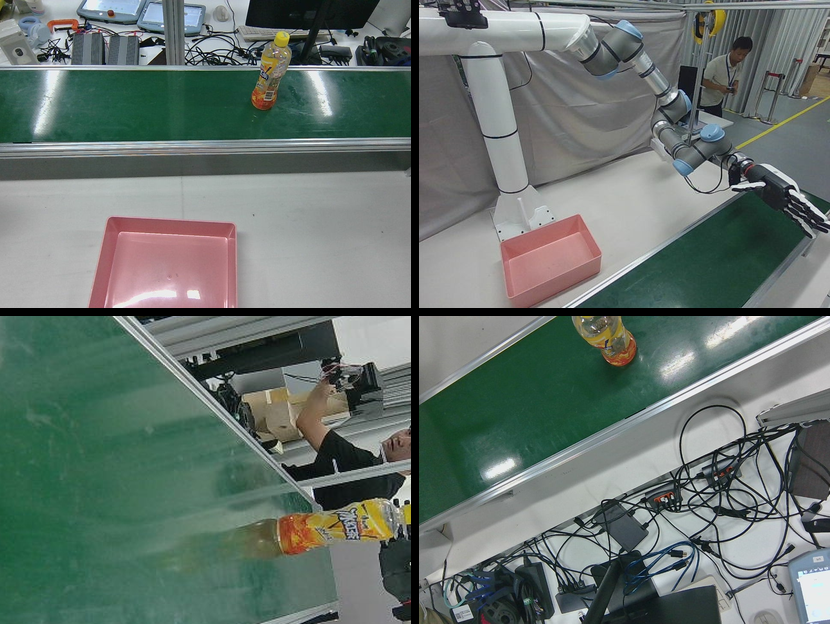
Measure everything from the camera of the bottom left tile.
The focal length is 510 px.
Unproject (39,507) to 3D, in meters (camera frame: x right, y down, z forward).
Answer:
(-0.084, 0.019, 0.272)

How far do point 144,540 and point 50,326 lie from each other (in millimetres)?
152

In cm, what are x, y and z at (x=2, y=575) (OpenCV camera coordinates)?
(-9.0, 4.7, 23.7)

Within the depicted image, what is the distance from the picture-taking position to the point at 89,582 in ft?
0.974

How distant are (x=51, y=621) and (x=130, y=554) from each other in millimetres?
94

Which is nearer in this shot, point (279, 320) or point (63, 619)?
point (63, 619)

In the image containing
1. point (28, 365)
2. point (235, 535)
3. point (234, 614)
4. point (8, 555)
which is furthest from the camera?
point (235, 535)

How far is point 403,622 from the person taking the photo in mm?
1254

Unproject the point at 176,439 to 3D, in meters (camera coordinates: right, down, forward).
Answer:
(-0.026, -0.028, 0.481)

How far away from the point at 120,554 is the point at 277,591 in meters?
0.465

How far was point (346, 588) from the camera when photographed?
1.655 m

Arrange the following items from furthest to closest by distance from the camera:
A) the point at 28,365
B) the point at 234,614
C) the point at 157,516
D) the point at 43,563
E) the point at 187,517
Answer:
the point at 234,614
the point at 187,517
the point at 157,516
the point at 28,365
the point at 43,563

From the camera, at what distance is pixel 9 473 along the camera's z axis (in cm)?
25.6

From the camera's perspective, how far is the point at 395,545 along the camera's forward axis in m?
1.289

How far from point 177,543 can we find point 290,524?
1.433 ft

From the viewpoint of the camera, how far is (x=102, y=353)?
37.9cm

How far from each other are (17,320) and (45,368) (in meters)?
0.029

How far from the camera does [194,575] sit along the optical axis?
17.66 inches

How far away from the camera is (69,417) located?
31.8 centimetres

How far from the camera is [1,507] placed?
0.807ft

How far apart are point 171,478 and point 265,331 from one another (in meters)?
0.316

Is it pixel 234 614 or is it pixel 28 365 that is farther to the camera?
pixel 234 614

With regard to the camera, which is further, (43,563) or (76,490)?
(76,490)
